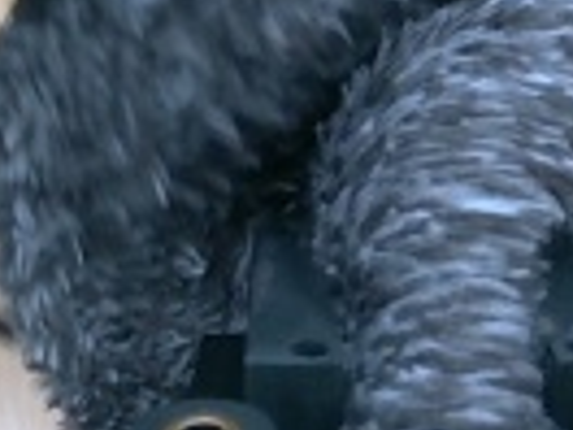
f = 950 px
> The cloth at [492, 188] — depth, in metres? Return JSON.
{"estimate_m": 0.084}
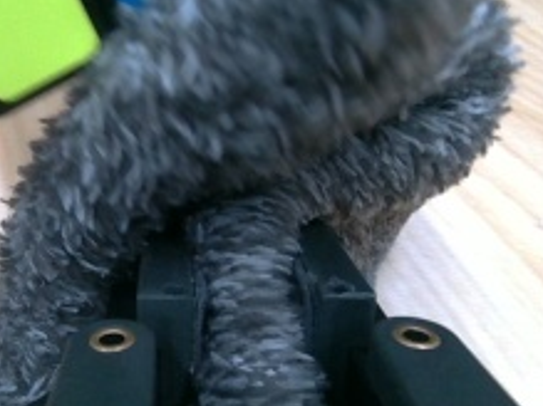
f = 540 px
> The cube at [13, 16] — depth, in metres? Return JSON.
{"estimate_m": 0.111}
